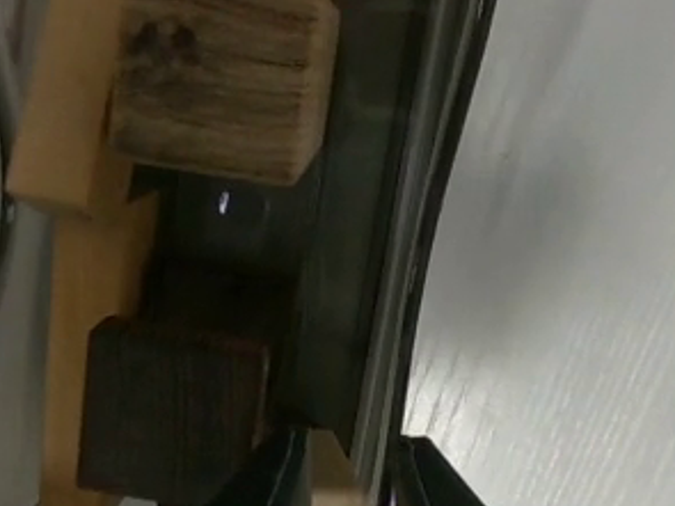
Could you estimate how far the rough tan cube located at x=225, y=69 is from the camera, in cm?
13.6cm
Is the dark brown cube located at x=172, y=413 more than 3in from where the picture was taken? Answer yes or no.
yes
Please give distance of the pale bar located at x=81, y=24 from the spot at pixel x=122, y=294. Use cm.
5.5cm
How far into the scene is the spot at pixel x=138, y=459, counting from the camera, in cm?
15.1cm
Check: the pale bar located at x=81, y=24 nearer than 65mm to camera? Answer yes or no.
no
